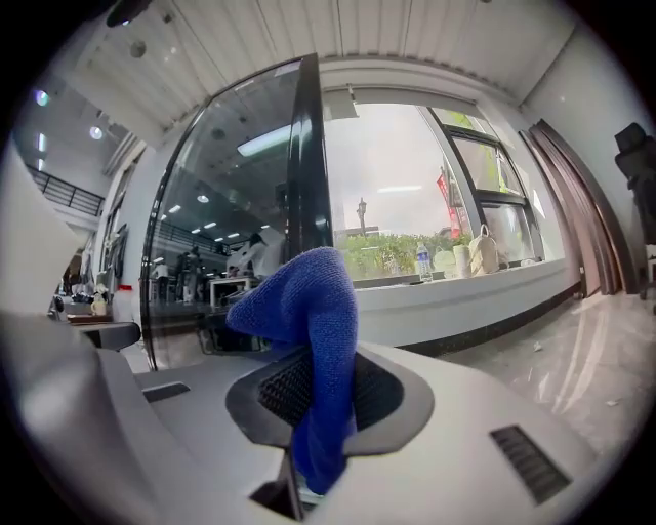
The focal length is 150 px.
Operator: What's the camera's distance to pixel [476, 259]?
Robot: 775 millimeters
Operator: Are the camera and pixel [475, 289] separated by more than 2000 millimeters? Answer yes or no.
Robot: No
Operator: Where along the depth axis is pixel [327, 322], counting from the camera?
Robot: 80 millimeters
